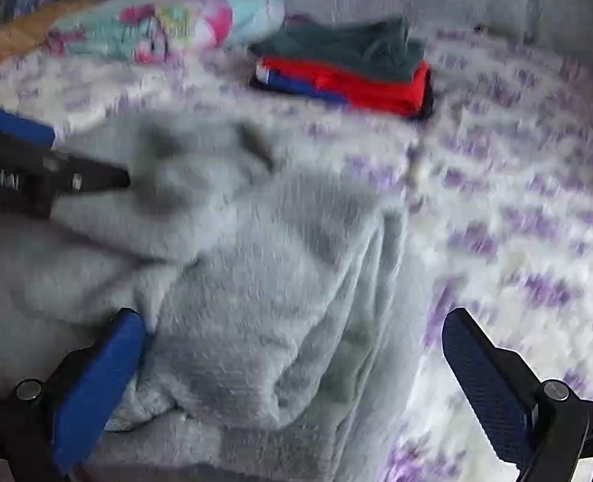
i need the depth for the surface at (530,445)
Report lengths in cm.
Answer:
around 5.8 centimeters
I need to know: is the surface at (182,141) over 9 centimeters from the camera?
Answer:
yes
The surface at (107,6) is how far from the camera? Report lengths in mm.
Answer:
around 639 millimeters
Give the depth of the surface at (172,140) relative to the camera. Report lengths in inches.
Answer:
around 6.3 inches
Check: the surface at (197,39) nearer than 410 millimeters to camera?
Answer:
no
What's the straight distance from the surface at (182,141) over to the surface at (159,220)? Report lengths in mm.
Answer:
around 55 millimeters
